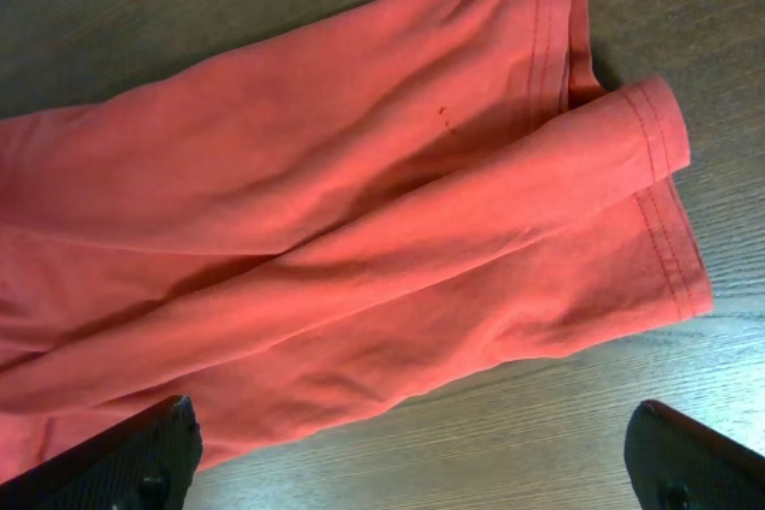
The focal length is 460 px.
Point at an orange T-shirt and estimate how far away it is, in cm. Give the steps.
Pixel: (354, 217)
Edges: (243, 49), (357, 418)
Size in the image = √((357 - 243)² + (418 - 49)²) = 386 px
True size ≈ 22.7 cm
Depth = focal length · true size / size in the image = 460 · 22.7 / 386 = 27.1 cm
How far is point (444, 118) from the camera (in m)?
0.24
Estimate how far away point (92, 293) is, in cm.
30.8
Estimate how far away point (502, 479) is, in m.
0.28
